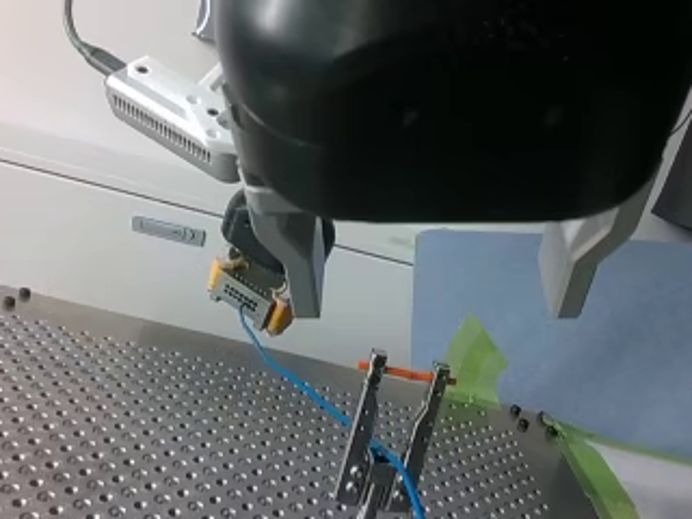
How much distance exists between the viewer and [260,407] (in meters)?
0.544

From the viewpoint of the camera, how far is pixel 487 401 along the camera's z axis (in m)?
0.677

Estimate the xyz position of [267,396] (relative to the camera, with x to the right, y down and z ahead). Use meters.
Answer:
(-0.067, 0.118, 0.564)

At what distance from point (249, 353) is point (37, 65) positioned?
933 millimetres

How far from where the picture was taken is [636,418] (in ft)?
2.697

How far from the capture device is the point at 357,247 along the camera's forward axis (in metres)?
1.115

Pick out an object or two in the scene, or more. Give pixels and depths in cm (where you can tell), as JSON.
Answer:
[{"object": "cable", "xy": [303, 383]}, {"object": "clip post", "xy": [364, 422], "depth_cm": 25.0}]

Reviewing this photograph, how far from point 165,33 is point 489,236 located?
2.413ft

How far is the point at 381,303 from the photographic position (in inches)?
43.84

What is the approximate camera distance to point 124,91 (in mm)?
332

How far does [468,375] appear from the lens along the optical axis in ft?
2.295

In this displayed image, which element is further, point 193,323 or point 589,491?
point 193,323

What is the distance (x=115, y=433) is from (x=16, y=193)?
0.771 meters

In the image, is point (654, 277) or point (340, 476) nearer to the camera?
point (340, 476)

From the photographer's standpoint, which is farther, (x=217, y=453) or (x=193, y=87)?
(x=217, y=453)

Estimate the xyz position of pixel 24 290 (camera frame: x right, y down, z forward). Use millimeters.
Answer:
(-308, 31, 654)

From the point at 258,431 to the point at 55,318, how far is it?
23.8 cm

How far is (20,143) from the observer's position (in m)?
1.162
